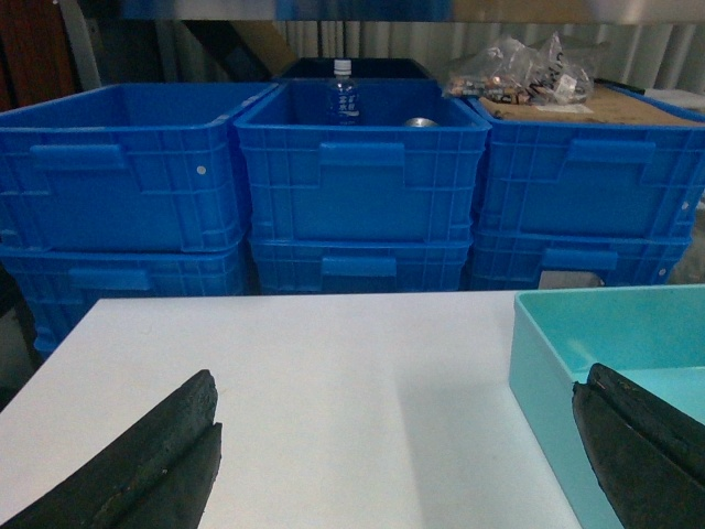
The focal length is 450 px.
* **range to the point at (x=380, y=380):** 456 millimeters
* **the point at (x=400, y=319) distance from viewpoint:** 548 millimeters
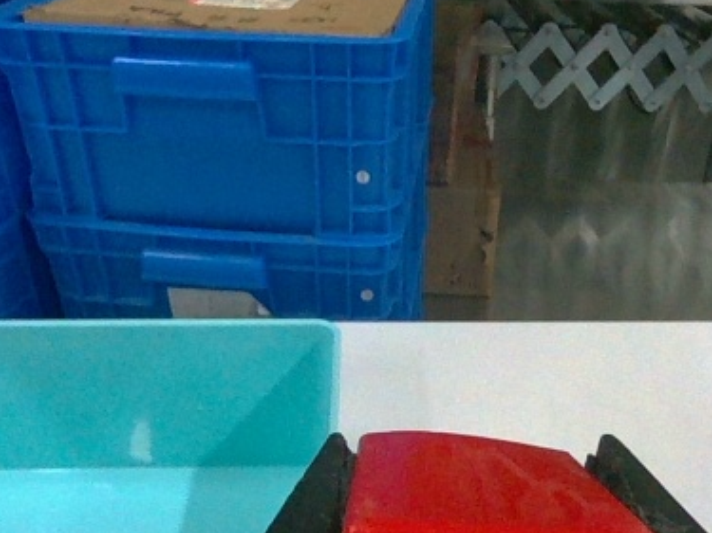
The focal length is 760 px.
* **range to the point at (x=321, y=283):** 639 millimeters
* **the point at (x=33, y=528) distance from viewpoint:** 413 millimeters
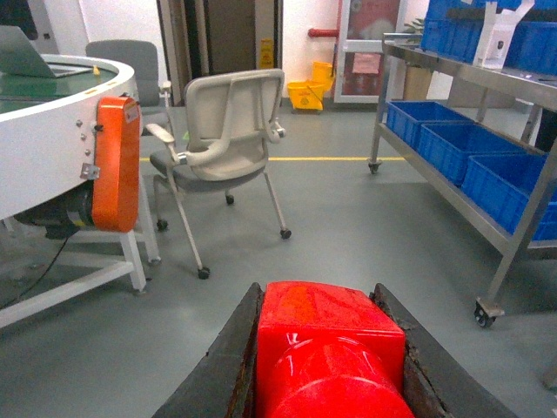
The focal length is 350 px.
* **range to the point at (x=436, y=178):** 1696 millimeters
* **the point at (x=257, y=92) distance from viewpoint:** 1356 millimeters
